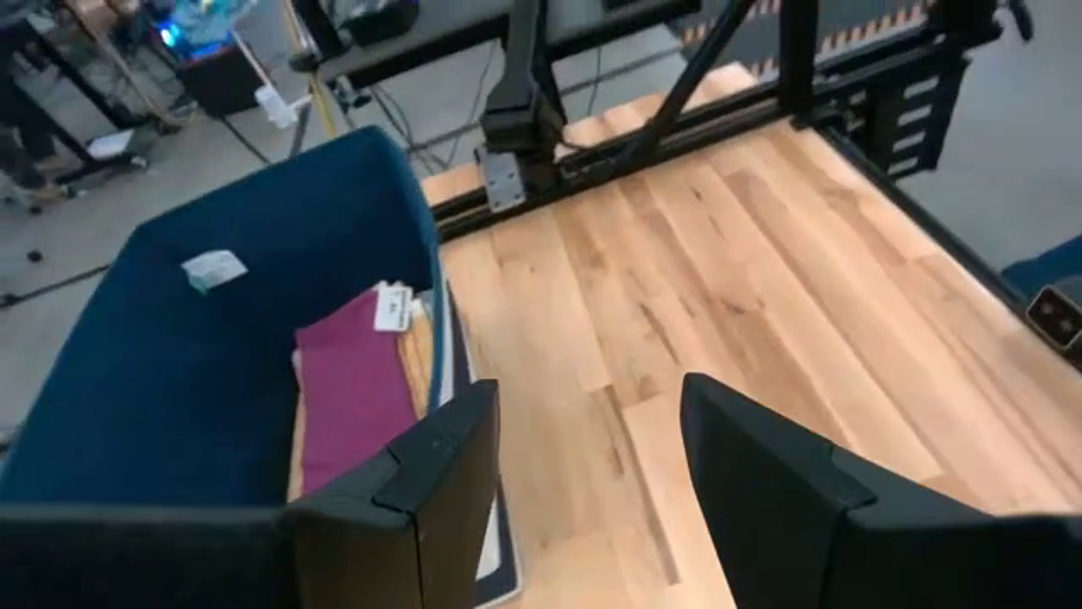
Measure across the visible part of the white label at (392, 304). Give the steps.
True size ≈ 4.8 cm
Edges: (391, 330), (394, 286)
Size in the image = √((394 − 391)² + (330 − 286)²) = 44 px
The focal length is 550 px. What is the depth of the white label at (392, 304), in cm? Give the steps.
Distance = focal length × true size ÷ size in the image = 550 × 4.8 ÷ 44 = 60.0 cm
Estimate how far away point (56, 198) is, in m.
3.56
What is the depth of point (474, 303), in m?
0.70
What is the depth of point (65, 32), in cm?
351.8
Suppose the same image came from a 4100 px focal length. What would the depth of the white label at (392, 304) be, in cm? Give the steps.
Distance = focal length × true size ÷ size in the image = 4100 × 4.8 ÷ 44 = 447.3 cm
